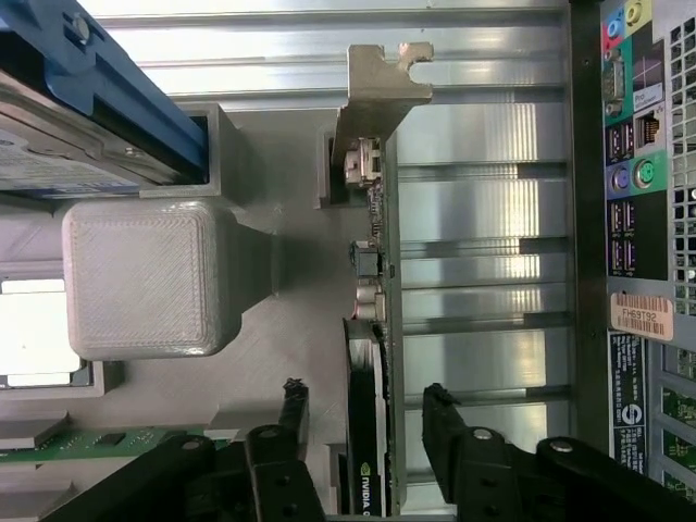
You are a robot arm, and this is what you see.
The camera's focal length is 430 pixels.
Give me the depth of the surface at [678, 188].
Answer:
16.5 cm
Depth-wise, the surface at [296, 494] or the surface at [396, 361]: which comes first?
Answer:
The surface at [296, 494]
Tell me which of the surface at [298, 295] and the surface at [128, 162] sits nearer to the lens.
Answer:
The surface at [128, 162]
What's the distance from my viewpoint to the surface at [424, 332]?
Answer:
22.4 cm
